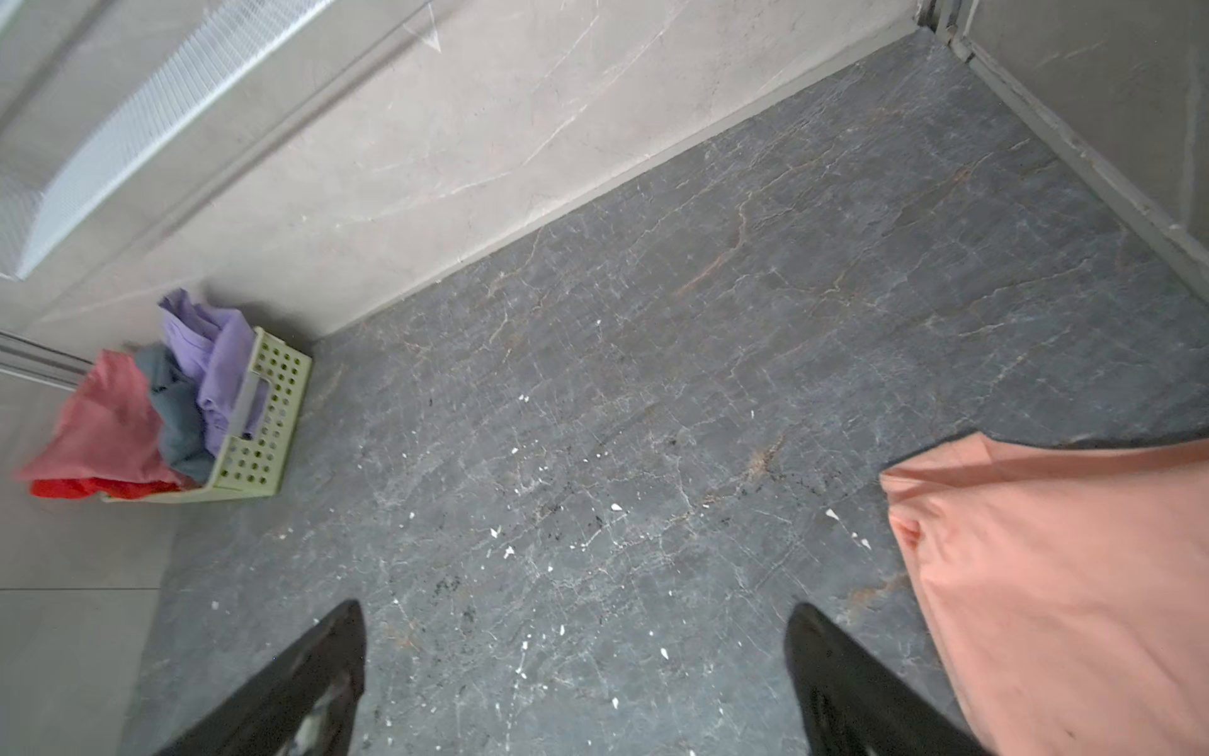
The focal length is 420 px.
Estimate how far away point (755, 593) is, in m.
0.299
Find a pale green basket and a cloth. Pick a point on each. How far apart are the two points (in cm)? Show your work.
Pale green basket: at (249, 463), depth ≈ 54.1 cm
Cloth: at (174, 392), depth ≈ 49.4 cm
Offset across the image ≈ 10.1 cm
Depth offset = 54.1 - 49.4 = 4.7 cm
Distance = sqrt(offset across the image^2 + depth offset^2) = sqrt(10.1^2 + 4.7^2) = 11.1 cm
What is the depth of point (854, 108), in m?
0.403
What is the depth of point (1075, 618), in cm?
22.5
